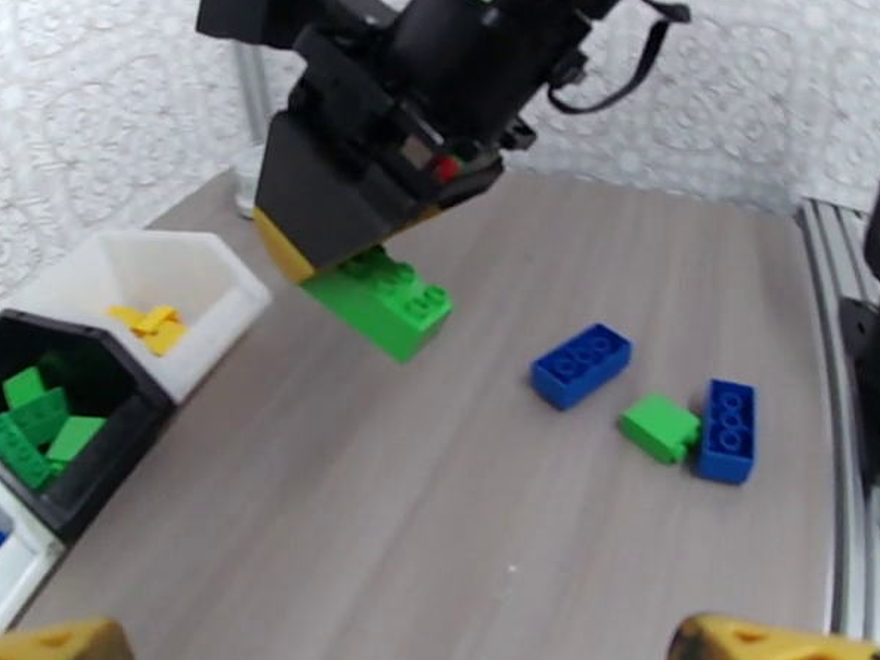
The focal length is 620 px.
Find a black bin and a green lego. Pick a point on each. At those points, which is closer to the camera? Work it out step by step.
Black bin: at (81, 361), depth ≈ 38.4 cm
Green lego: at (372, 291), depth ≈ 23.9 cm
Compare the depths: 23.9 < 38.4
Answer: green lego
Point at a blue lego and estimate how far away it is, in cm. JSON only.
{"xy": [594, 358], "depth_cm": 37.7}
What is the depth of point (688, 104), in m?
0.571
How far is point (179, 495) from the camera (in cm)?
35.5
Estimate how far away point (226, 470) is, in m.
0.368
